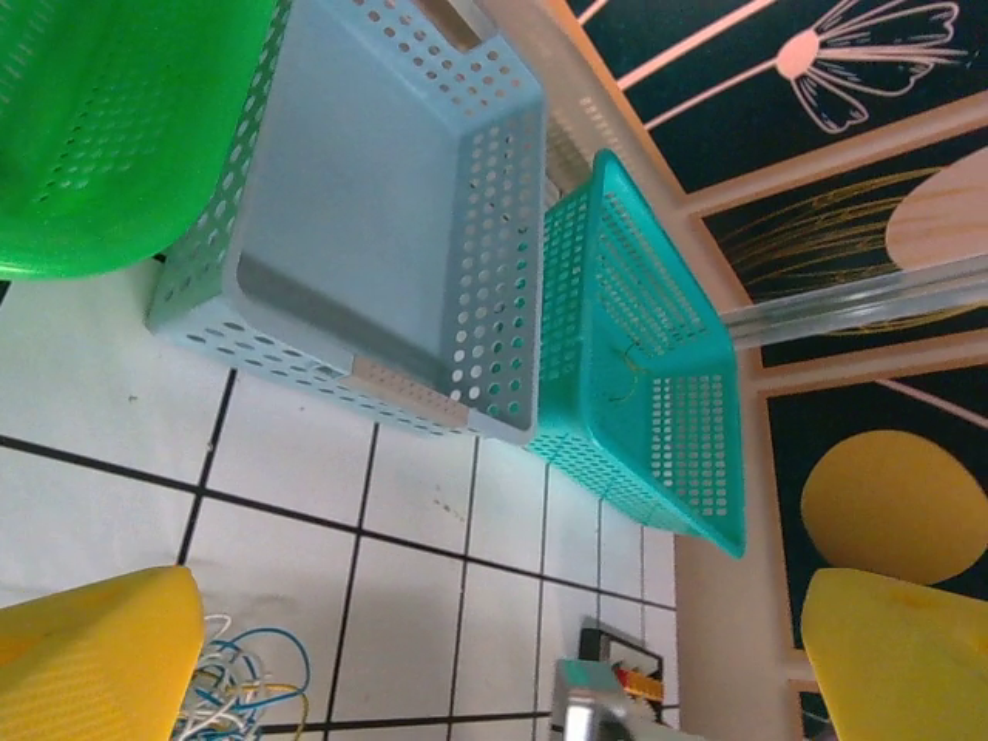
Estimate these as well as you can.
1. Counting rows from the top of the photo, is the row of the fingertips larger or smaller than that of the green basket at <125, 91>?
Larger
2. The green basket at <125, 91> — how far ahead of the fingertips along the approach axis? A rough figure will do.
19 cm
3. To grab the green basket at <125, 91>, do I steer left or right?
Left
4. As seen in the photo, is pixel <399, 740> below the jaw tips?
Yes
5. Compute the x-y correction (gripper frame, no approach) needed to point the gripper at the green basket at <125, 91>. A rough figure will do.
Left: 15 cm and up: 7 cm
